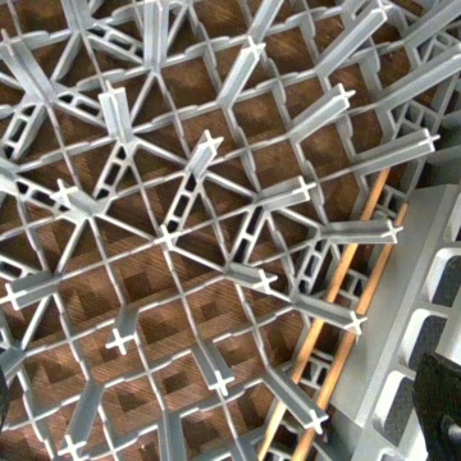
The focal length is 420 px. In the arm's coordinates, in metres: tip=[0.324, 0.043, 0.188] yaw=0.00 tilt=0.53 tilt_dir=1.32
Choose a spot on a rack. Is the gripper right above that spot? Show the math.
Rack: at (110, 204)
Going straight down, the gripper lands at: (170, 296)
Error right in the picture ~ -0.040 m
Error up in the picture ~ 0.062 m
Picture right, in the arm's axes = (cos(yaw), sin(yaw)) = (cos(0.00), sin(0.00)) = (1.000, 0.000)
Picture up, in the arm's axes = (-sin(yaw), cos(yaw)) = (0.000, 1.000)
Move = error right * picture right + error up * picture up = -0.040 * (1.000, 0.000) + 0.062 * (0.000, 1.000) = (-0.040, 0.062) m
Target = tip + move = (0.324, 0.043) + (-0.040, 0.062) = (0.284, 0.105) m
Distance to move = sqrt((-0.040)**2 + 0.062**2) = 0.074 m
Lined up (within 0.02 m)? 0.074 >= 0.02, so no
